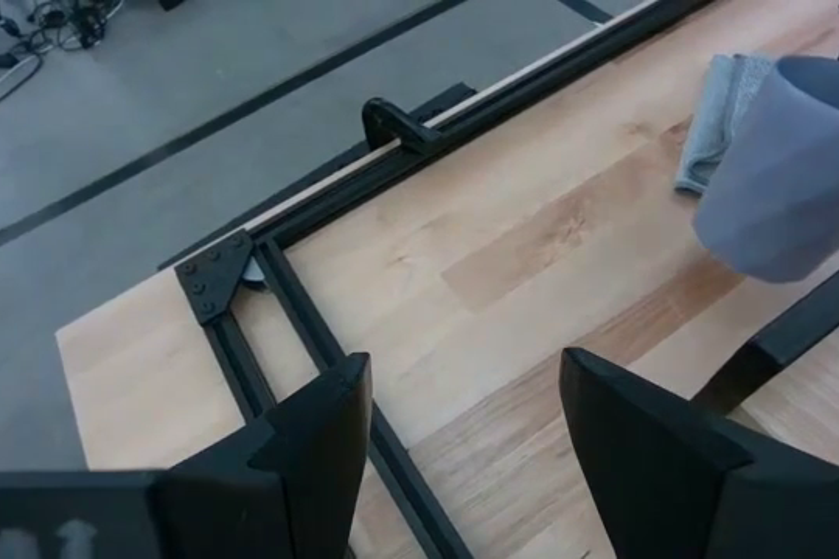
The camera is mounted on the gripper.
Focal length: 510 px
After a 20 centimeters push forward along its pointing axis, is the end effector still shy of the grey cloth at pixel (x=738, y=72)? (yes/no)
Yes.
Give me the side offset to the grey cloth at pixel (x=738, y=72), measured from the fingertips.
25.6 centimeters right.
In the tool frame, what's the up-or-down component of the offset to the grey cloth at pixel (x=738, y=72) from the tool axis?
8.0 centimeters up.
